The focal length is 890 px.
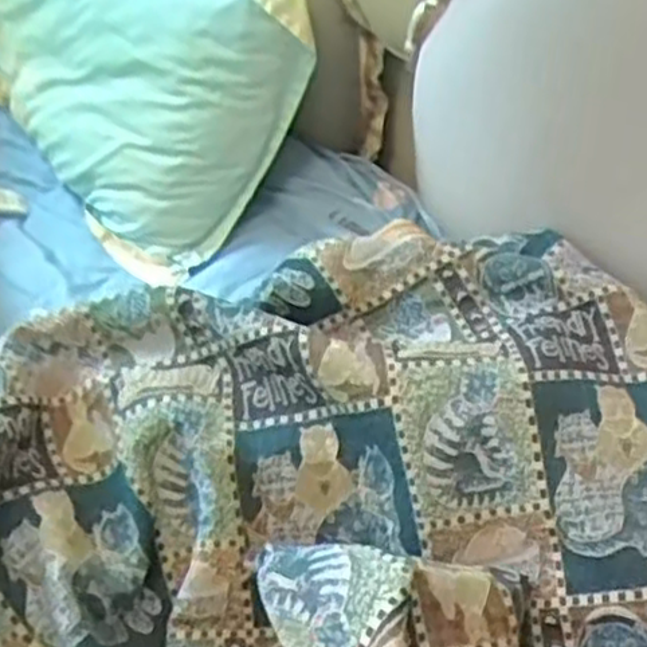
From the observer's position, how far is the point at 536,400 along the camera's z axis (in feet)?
2.46

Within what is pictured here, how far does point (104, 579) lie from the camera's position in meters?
0.81

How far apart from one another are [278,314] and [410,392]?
0.584 feet

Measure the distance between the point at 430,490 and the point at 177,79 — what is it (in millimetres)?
606

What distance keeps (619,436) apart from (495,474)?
11.1 cm

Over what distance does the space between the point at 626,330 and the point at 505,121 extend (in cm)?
22.3

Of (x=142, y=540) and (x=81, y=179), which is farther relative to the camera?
(x=81, y=179)

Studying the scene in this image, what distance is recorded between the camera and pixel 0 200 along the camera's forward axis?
126.4 cm

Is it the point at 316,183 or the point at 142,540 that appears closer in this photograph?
the point at 142,540

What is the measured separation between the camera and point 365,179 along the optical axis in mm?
1155

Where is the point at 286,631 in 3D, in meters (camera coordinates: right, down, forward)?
(-0.031, 0.255, 0.724)

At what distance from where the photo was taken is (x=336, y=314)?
890 mm

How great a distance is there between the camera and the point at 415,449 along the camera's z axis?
0.76 meters

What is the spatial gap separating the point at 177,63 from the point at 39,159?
12.57 inches

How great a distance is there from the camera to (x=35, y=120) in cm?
124.9

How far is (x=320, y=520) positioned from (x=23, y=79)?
2.584 ft

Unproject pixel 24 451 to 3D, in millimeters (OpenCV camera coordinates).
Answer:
(-271, 120, 852)

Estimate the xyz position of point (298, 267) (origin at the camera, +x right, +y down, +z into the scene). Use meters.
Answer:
(-0.022, -0.053, 0.899)

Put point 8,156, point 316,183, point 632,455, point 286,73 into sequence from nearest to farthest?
point 632,455
point 286,73
point 316,183
point 8,156

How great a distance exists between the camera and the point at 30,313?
1.12 meters

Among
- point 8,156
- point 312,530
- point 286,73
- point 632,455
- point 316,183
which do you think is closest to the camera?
point 632,455

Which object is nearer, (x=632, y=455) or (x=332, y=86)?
(x=632, y=455)

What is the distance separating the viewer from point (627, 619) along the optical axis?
2.267 feet
